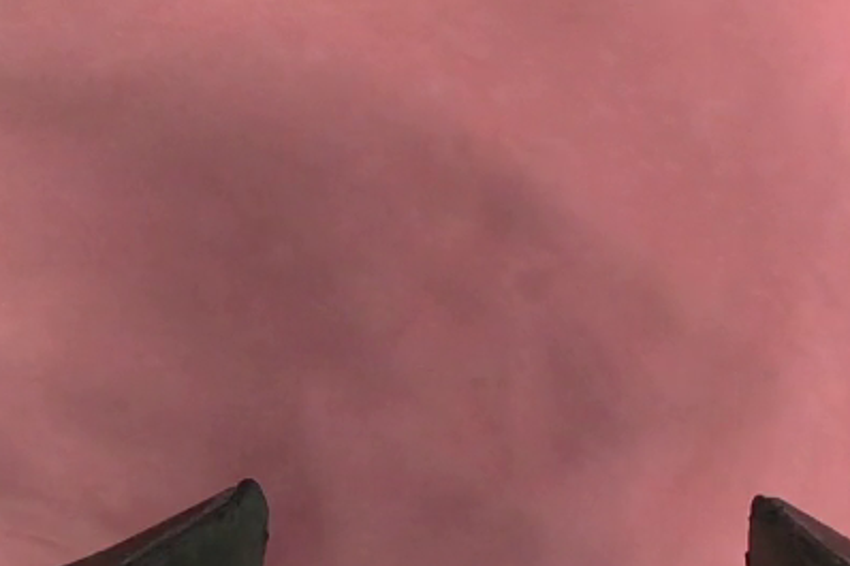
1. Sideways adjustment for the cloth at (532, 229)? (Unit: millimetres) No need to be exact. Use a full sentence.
Relative to the jaws, the side-to-side position of the cloth at (532, 229) is 4 millimetres right.
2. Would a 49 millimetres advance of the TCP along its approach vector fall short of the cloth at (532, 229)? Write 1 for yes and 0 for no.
1
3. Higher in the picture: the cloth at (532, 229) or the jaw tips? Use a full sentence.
The cloth at (532, 229) is higher in the picture.
